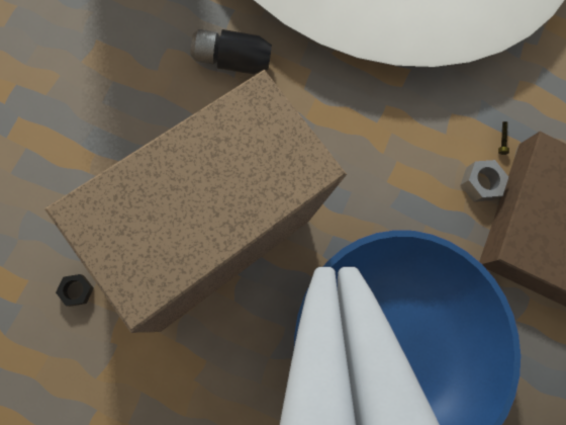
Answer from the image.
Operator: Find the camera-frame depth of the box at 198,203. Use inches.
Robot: 6.7 inches
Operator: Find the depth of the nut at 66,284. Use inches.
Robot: 9.2 inches
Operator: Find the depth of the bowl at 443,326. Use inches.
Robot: 9.8 inches
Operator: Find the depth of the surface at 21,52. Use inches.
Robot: 10.2 inches
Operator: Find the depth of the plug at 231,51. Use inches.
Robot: 10.0 inches
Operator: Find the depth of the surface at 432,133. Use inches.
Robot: 10.9 inches
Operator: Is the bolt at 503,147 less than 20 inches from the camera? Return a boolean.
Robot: true
